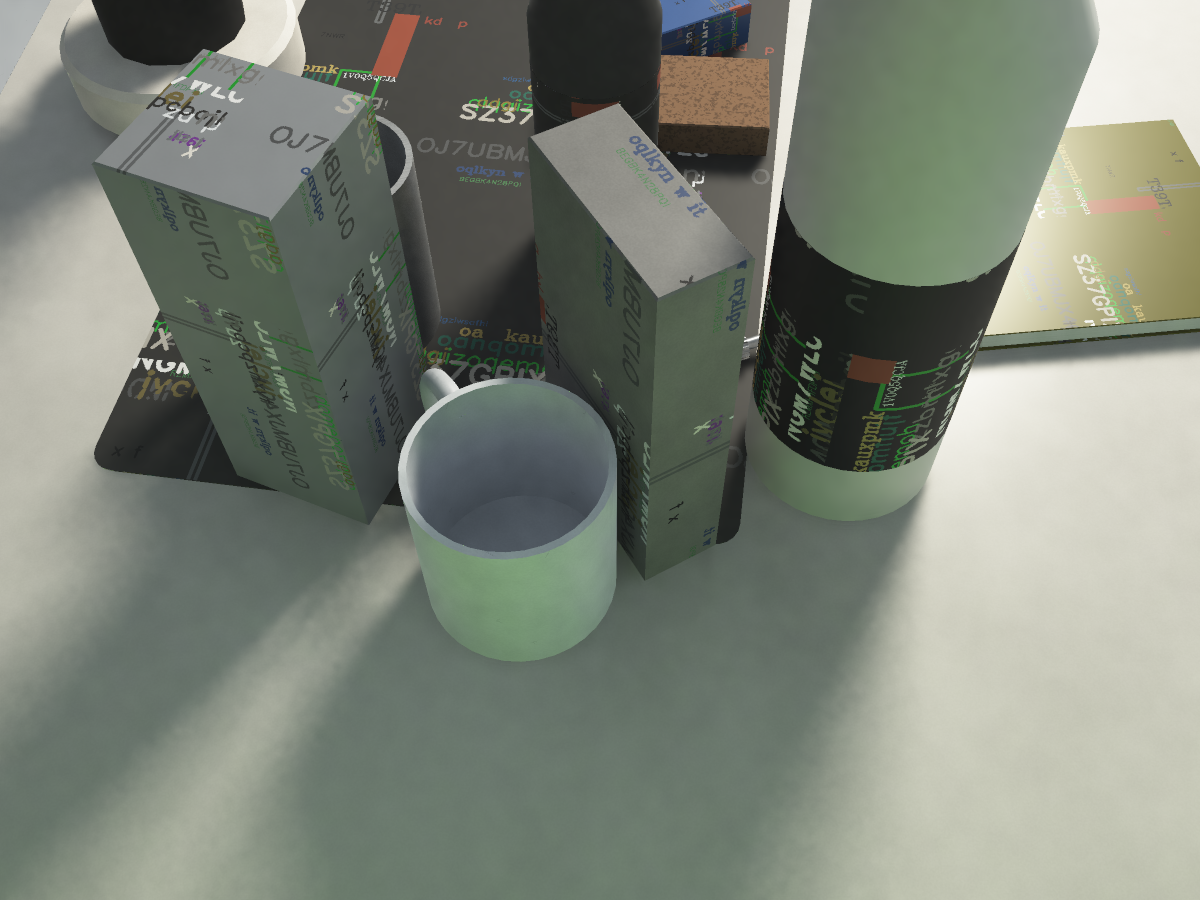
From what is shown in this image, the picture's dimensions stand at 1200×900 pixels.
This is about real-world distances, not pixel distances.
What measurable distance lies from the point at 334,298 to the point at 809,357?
0.181m

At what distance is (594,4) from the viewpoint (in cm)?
49.8

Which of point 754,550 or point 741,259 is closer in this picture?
point 741,259

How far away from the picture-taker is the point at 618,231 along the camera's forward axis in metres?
0.389

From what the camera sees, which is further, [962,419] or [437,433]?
[962,419]

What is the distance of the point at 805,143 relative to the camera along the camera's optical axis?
399 millimetres

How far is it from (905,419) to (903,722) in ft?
0.403

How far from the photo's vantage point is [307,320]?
1.400ft

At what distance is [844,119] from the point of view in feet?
1.222

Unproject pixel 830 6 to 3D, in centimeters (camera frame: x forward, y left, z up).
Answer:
(36.4, -7.0, 13.5)

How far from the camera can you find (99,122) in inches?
27.07

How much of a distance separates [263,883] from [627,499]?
203 millimetres

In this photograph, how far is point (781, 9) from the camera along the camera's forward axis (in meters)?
0.752

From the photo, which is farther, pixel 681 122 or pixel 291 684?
pixel 681 122

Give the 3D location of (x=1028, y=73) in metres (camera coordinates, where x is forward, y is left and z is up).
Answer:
(0.345, -0.124, 0.109)

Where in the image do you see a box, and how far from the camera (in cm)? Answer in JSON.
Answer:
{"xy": [642, 323], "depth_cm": 39.2}

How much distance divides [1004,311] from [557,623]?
0.281 metres

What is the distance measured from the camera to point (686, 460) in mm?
459
